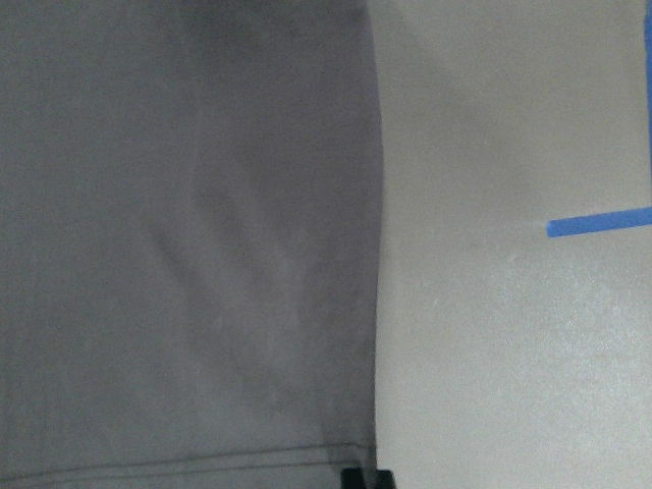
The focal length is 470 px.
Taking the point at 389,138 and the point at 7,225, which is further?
the point at 7,225

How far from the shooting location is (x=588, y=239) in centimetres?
26.6

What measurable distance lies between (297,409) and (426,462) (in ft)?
0.357

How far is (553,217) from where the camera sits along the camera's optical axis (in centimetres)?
26.8

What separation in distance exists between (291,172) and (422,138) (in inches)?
3.18

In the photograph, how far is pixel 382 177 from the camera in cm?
28.4

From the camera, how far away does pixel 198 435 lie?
29.6 centimetres

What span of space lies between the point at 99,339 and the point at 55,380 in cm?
4.3

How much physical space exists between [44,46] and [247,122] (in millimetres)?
151

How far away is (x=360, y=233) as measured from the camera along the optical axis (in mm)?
292

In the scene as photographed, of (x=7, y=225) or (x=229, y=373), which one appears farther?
(x=7, y=225)

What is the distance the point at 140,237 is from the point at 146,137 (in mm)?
66

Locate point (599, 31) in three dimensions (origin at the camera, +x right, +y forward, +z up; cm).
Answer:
(14.0, 24.1, 10.9)

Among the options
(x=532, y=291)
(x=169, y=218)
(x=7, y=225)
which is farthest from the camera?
(x=7, y=225)

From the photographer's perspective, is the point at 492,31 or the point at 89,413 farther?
the point at 89,413

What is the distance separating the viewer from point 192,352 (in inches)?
11.87

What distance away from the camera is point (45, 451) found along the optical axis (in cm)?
31.3

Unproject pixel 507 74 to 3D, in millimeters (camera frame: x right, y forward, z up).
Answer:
(98, 255, 91)

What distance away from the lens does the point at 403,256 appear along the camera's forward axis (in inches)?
11.57

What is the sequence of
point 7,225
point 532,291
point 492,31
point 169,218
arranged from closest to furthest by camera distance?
point 492,31
point 532,291
point 169,218
point 7,225

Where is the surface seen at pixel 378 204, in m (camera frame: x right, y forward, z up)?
(0.031, 0.288, 0.024)

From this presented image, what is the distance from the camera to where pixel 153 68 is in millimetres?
299

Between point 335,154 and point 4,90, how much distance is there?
23.7 centimetres
